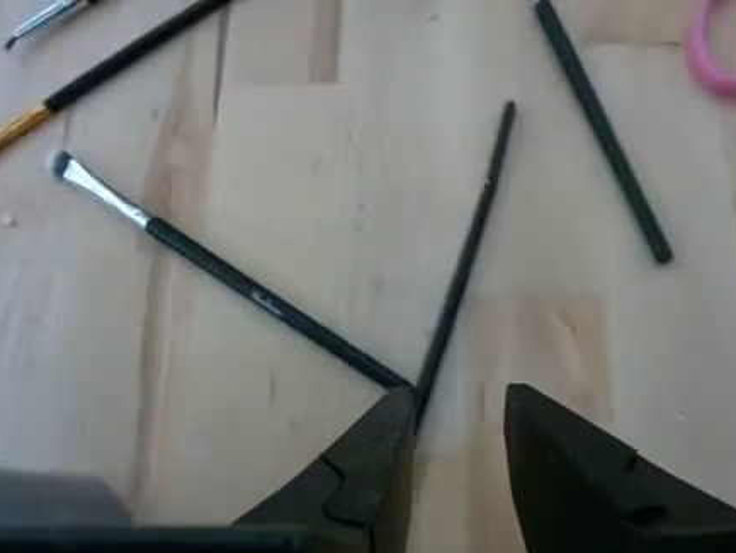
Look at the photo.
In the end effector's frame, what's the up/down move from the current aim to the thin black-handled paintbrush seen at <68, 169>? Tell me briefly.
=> Estimate: 3.7 centimeters up.
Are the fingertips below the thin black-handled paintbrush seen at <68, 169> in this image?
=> Yes.
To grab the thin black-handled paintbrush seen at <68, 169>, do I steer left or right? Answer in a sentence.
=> That's left.
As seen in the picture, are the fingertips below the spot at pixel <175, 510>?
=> No.
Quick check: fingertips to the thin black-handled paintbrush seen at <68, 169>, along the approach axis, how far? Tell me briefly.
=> Estimated 9.7 centimeters.
